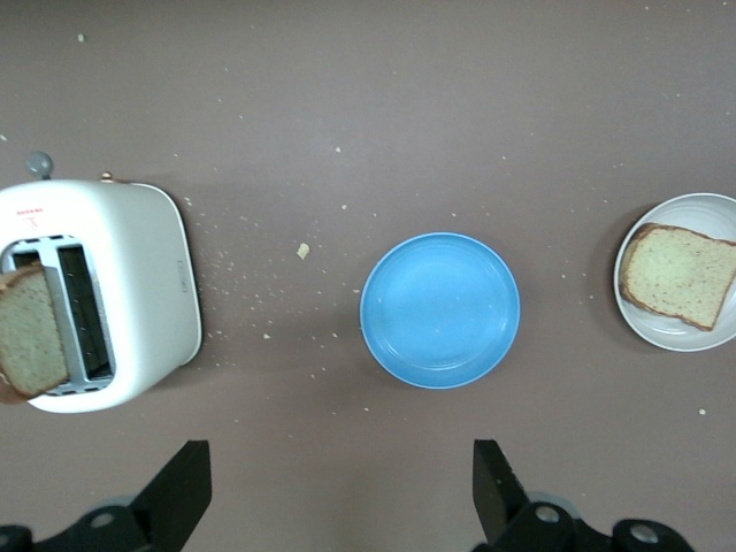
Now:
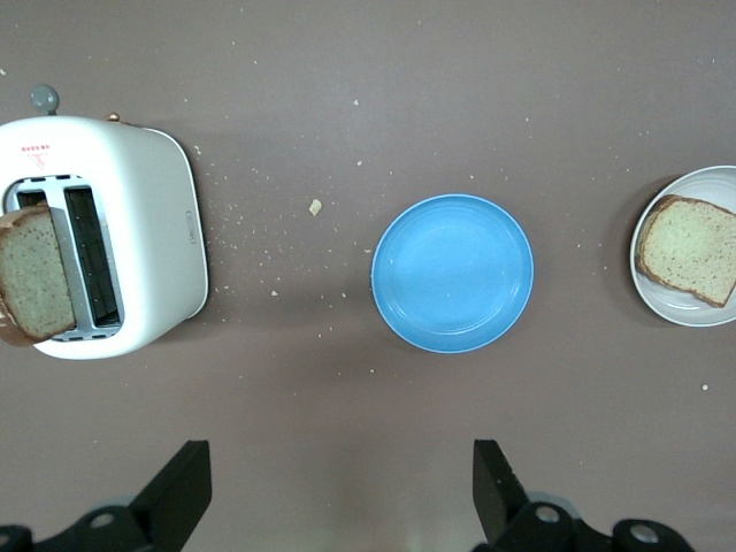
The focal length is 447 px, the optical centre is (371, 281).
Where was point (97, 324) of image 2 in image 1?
[90, 377]
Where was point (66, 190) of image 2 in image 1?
[59, 249]
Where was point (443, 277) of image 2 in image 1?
[431, 313]
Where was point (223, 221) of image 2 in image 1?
[214, 268]
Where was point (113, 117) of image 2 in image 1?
[105, 176]
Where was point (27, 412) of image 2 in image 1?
[23, 465]
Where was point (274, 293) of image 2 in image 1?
[266, 336]
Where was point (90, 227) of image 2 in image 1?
[83, 282]
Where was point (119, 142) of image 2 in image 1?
[109, 201]
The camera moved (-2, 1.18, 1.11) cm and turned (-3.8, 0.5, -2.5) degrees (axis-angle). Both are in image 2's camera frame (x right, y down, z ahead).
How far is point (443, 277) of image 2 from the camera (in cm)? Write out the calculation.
Match in image 1: (431, 313)
Lens distortion: small
Without the rotation = (431, 313) rotated by (3.8, -0.5, 2.5) degrees = (426, 286)
Shift in x = 426 - 443 = -17 px
Pixels from centre = 426 - 371 = 55 px
Depth = (focal length * move right - pixels from centre * move ahead) / shift = (447 * (-2) - 55 * 1.11) / (-17) = (-894 - 61.05) / (-17) = -955.05 / (-17) = 56.2 cm
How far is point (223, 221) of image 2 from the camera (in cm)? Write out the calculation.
Match in image 1: (214, 268)
Lens distortion: small
Without the rotation = (214, 268) rotated by (3.8, -0.5, 2.5) degrees = (210, 231)
Shift in x = 210 - 223 = -13 px
Pixels from centre = 210 - 371 = -161 px
Depth = (focal length * move right - pixels from centre * move ahead) / shift = (447 * (-2) - (-161) * 1.11) / (-13) = (-894 - (-178.71)) / (-13) = -715.29 / (-13) = 55.0 cm
